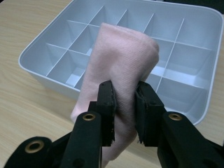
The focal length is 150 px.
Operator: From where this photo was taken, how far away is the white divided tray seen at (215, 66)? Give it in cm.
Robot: 20.8
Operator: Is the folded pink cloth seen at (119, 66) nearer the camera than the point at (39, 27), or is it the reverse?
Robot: folded pink cloth seen at (119, 66)
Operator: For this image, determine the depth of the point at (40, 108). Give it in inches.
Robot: 11.8
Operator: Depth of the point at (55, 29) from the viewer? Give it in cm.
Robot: 32.3
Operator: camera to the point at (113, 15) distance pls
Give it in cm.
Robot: 37.3
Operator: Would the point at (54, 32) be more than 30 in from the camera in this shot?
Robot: Nope.
